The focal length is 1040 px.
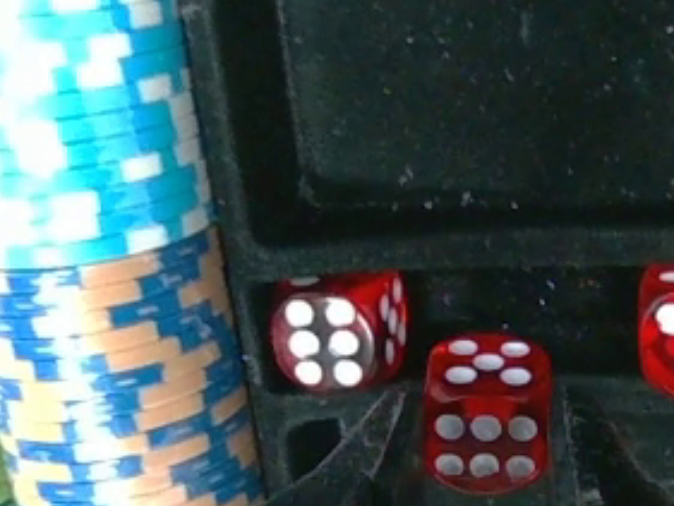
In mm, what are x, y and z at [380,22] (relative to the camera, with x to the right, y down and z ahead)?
(7, -35, 164)

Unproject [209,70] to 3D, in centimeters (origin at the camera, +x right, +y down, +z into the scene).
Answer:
(-1.7, -2.6, 15.6)

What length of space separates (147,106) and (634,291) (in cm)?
7.6

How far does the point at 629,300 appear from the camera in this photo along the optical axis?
0.158 metres

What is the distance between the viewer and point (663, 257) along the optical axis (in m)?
0.147

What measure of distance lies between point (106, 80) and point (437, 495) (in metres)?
0.091

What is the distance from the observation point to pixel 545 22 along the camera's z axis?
15.4 cm

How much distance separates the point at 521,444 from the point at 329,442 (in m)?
0.049

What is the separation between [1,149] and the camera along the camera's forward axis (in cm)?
14.8

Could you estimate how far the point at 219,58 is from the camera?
0.510 feet

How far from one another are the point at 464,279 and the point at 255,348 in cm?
3.4

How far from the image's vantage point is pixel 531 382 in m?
0.148

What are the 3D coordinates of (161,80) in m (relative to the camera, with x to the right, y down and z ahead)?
(-0.023, -0.024, 0.152)

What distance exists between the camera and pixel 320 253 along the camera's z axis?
16.2 centimetres

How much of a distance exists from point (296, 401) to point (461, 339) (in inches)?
1.12

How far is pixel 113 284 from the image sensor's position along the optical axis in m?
0.153

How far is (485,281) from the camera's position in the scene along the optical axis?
6.50 inches
